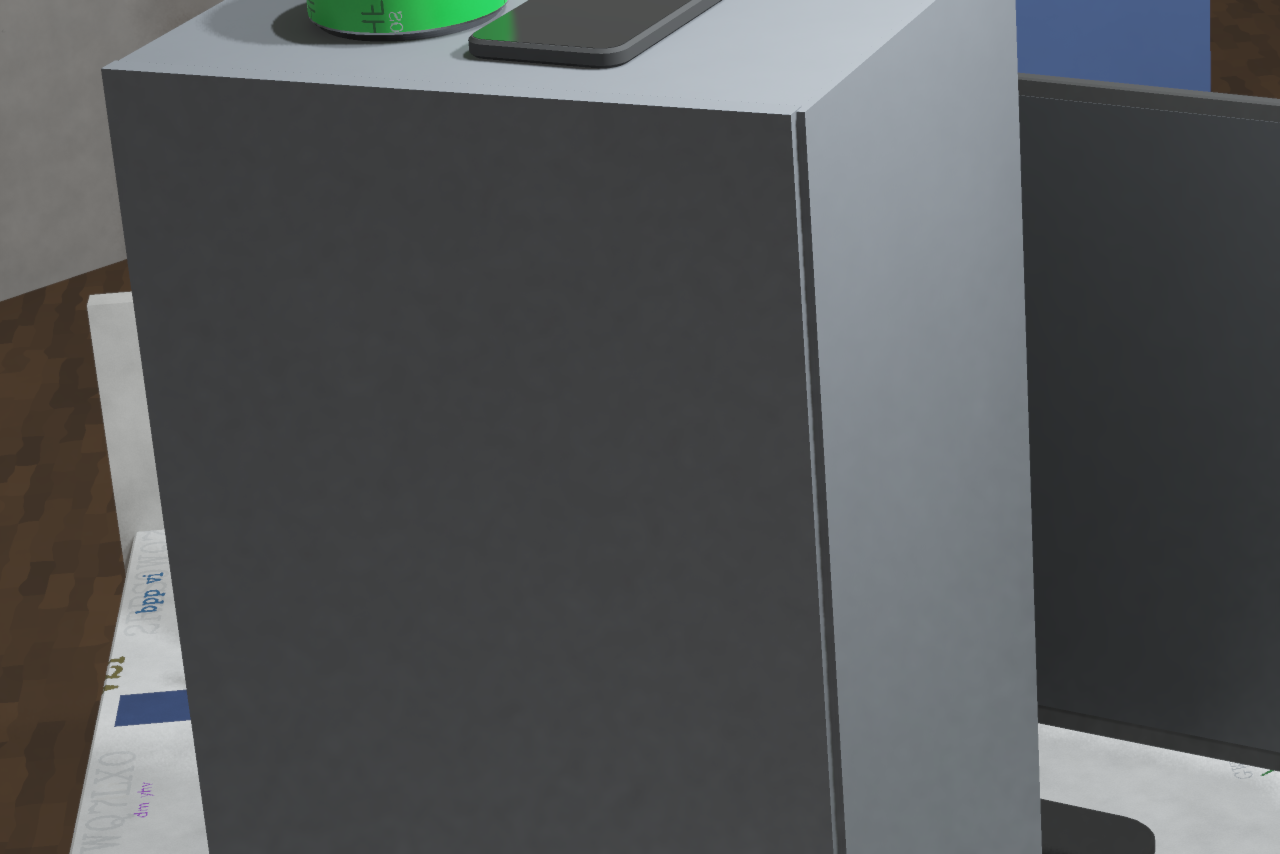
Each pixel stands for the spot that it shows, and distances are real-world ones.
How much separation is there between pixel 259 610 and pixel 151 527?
917 millimetres

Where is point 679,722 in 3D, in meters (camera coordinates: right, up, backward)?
(0.016, -0.122, -1.445)

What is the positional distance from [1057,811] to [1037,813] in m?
0.263

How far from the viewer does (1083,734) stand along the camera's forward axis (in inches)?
80.72

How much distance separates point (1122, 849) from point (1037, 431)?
0.895 feet

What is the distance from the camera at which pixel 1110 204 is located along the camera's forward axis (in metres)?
1.699

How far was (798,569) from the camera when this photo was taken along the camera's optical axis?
1392 mm

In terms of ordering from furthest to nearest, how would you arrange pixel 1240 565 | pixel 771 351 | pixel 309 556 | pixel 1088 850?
pixel 1088 850 > pixel 1240 565 > pixel 309 556 > pixel 771 351

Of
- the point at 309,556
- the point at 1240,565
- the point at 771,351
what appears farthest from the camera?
the point at 1240,565

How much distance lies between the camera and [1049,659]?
181.8 cm

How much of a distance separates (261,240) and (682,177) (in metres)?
0.195

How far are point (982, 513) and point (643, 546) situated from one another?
8.34 inches

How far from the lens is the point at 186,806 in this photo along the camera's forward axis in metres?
2.048

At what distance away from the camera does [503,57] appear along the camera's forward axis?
1.404 m

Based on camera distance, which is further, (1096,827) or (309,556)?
(1096,827)

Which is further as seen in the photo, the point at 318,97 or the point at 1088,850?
the point at 1088,850

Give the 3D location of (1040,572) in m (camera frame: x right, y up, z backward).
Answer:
(0.206, -0.075, -1.801)

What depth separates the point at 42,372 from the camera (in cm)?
447.9

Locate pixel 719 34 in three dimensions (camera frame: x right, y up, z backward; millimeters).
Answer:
(32, 159, -1418)

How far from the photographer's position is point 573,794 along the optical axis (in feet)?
4.862

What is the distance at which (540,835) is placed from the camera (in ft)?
4.914

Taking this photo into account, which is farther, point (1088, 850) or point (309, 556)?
point (1088, 850)

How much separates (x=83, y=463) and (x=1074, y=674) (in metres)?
2.544
